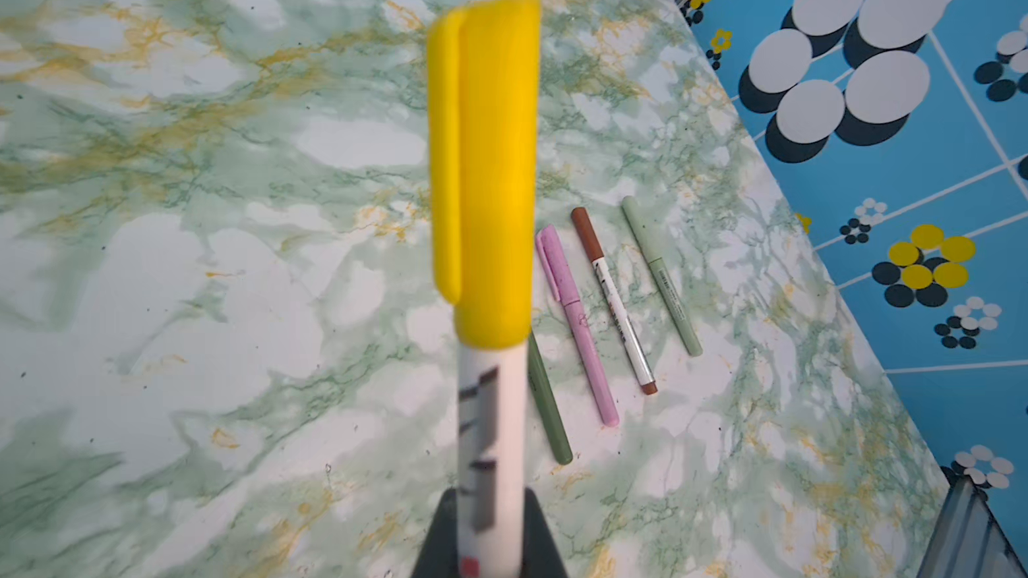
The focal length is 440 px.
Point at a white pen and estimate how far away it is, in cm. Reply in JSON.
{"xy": [583, 226], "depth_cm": 34.8}
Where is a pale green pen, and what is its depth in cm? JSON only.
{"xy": [649, 245], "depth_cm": 38.0}
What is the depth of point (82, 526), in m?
0.161
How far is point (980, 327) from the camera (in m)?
0.503
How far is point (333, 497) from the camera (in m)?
0.204
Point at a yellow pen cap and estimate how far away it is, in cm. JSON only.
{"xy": [486, 39], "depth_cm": 5.1}
